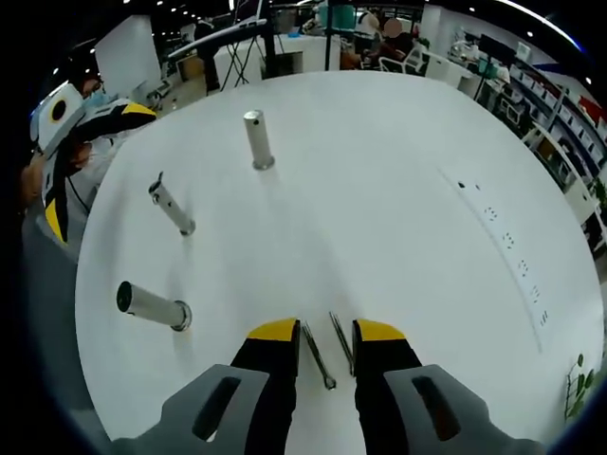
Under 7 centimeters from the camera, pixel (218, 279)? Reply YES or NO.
NO.
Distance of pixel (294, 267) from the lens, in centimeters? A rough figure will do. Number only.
16
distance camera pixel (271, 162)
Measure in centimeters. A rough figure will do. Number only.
21
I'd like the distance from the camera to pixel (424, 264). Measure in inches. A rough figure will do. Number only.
6
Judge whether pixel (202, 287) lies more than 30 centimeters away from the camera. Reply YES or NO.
NO.
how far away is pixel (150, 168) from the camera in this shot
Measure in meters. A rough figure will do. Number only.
0.23
